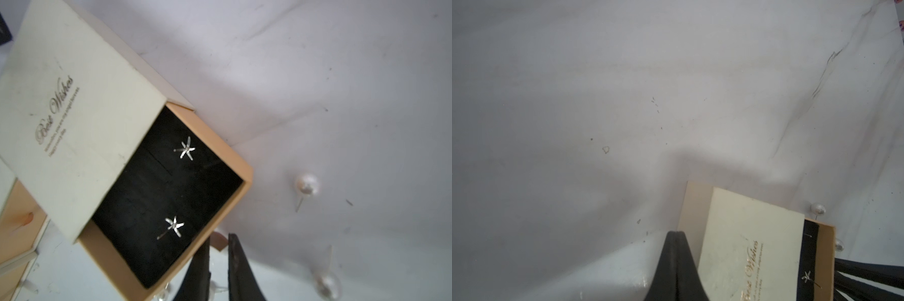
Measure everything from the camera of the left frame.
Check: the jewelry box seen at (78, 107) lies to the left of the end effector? yes
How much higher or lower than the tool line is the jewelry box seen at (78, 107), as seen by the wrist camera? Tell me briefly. Should be 0.067 metres up.
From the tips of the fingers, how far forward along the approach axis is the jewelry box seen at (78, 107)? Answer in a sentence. The jewelry box seen at (78, 107) is 0.023 metres ahead.
